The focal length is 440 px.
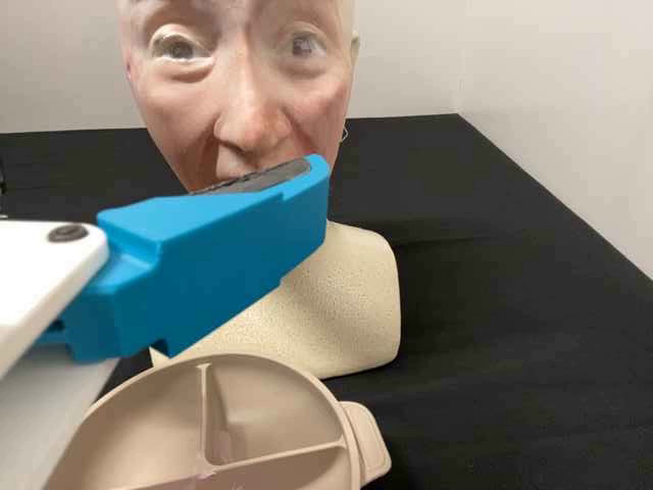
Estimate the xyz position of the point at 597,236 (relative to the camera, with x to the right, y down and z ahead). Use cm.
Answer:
(29.6, -0.3, 49.8)

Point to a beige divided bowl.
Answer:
(307, 373)

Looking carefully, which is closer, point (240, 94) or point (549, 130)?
point (240, 94)

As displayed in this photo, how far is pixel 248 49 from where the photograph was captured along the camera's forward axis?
0.647 ft

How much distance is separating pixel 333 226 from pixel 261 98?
0.19 metres

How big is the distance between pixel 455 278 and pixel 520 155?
0.32 metres

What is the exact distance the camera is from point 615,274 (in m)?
0.44

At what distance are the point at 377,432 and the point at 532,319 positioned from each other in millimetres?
202

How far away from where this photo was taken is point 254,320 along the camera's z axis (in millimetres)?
340

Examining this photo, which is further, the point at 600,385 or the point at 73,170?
the point at 73,170

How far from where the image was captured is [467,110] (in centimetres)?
85.7

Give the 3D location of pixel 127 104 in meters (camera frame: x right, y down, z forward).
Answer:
(-0.397, -0.259, 0.855)

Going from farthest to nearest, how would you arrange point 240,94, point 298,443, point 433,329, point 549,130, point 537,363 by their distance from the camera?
point 549,130
point 433,329
point 537,363
point 298,443
point 240,94

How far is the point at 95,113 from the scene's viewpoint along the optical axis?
2.834ft

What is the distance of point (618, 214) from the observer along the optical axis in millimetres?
474

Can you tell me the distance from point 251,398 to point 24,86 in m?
0.84

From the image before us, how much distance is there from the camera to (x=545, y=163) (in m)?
0.60

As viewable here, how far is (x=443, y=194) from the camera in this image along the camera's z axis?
602mm
